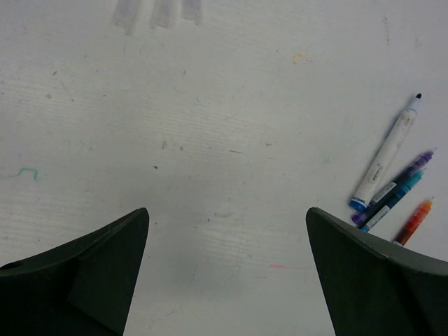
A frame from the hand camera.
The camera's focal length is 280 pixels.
How far sideways must you move the gripper to be aligned with the orange pen seen at column 422, row 211, in inches? Roughly is fine. Don't use digits.
eight inches to the right
What's the along-axis gap between the gripper tips and the orange pen seen at column 422, row 211, in inches? Roughly is fine. Don't use digits.
three inches
Is the blue cap seen at column 358, row 204 at a distance of less than 3 inches from the tips of the gripper fingers? True or false?
false
